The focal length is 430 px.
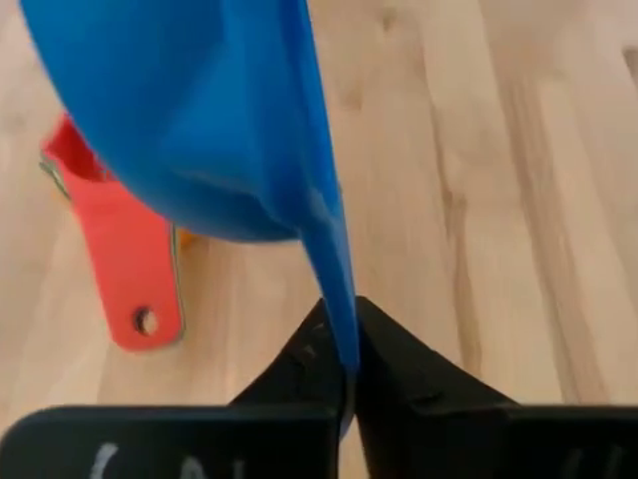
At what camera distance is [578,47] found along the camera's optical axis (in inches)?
12.49

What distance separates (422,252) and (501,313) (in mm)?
53

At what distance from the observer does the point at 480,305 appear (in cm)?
23.6

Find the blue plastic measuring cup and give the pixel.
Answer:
(192, 120)

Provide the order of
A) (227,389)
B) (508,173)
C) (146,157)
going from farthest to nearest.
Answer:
1. (508,173)
2. (227,389)
3. (146,157)

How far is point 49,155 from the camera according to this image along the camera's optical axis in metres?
0.198

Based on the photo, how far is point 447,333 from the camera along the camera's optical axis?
22.9 cm

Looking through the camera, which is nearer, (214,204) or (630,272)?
(214,204)

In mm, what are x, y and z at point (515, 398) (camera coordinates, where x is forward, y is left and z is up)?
(216, -97, -79)

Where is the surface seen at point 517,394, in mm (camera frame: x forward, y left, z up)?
(217, -99, -77)

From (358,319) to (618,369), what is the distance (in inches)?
8.06

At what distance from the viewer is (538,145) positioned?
28.0cm

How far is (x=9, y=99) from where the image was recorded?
29.0 cm

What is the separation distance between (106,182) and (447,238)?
0.597 ft

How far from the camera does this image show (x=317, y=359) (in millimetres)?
71

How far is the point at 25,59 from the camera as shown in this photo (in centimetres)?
30.6

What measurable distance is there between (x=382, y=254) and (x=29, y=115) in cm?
25.5

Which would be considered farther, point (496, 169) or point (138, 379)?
point (496, 169)
